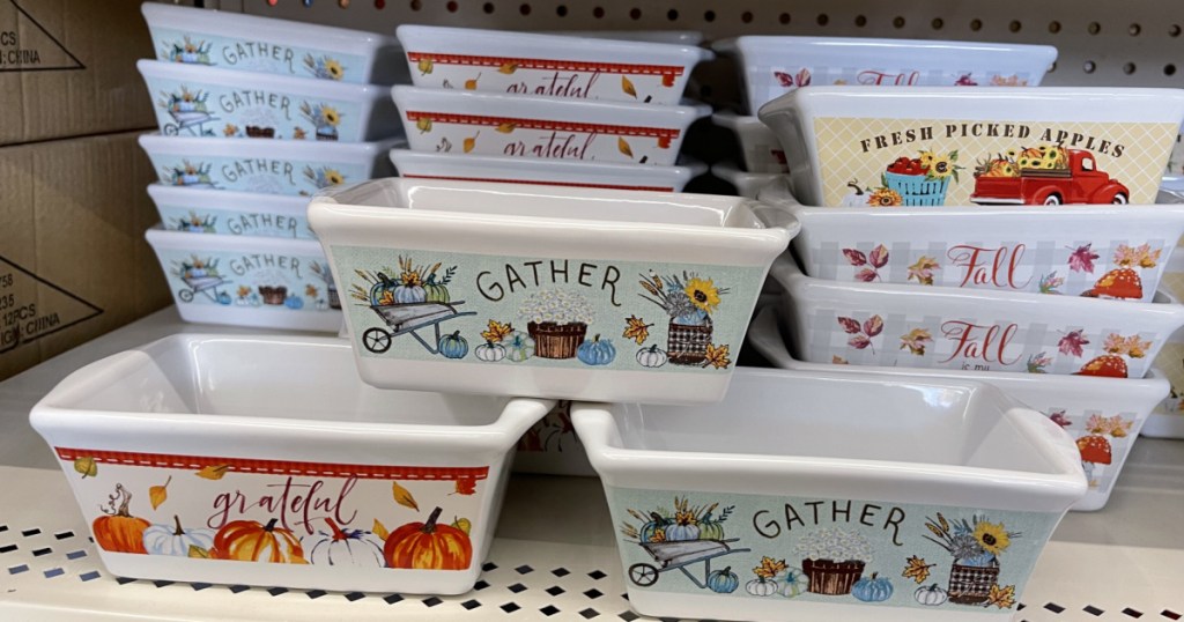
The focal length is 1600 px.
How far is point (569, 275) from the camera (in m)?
0.766
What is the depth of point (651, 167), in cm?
99.8
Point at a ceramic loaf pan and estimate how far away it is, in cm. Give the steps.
Position in the image: (279, 467)
Opposite edges: (34, 424), (502, 495)
Span in pixels = √((502 - 34)² + (495 - 424)²) = 473 px
Real span ≈ 22.5 cm
Distance from the camera = focal length · real span / span in pixels = 1600 · 22.5 / 473 = 76.1 cm
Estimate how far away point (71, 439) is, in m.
0.749
